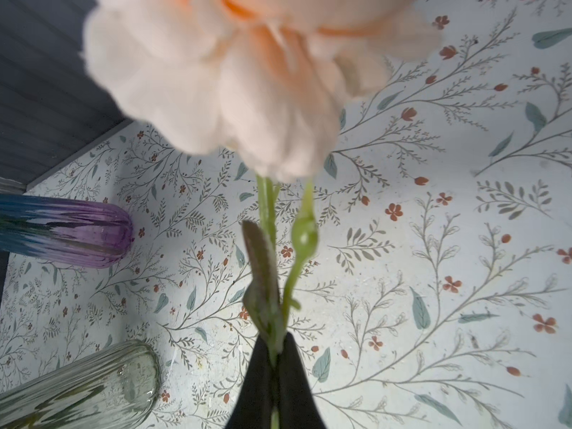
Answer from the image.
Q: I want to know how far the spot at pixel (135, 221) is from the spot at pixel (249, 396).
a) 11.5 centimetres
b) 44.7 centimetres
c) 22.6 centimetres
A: b
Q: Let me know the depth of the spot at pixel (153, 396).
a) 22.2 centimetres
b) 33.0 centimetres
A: b
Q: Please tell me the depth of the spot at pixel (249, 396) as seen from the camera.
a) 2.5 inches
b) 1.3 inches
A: a
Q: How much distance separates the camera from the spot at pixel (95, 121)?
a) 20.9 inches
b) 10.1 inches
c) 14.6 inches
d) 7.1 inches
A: a
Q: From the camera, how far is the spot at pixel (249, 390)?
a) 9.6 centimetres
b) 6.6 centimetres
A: b
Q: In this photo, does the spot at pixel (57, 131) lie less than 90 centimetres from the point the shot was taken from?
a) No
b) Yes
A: b
